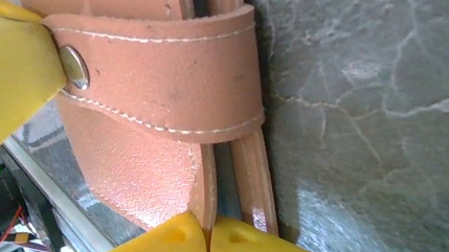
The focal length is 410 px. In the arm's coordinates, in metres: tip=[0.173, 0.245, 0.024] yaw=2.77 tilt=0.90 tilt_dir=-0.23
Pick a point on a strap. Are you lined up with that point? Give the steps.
Strap: pixel (179, 79)
Spot straight below the gripper: (249, 213)
Error right in the picture ~ -0.001 m
Error up in the picture ~ 0.045 m
Picture right, in the arm's axes = (cos(yaw), sin(yaw)) = (cos(2.77), sin(2.77)) = (-0.932, 0.363)
Picture up, in the arm's axes = (-sin(yaw), cos(yaw)) = (-0.363, -0.932)
Move = error right * picture right + error up * picture up = -0.001 * (-0.932, 0.363) + 0.045 * (-0.363, -0.932) = (-0.015, -0.042) m
New position = tip + move = (0.173, 0.245) + (-0.015, -0.042) = (0.158, 0.203) m
Distance to move = sqrt((-0.015)**2 + (-0.042)**2) = 0.045 m
Lined up (within 0.02 m)? 0.045 >= 0.02, so no
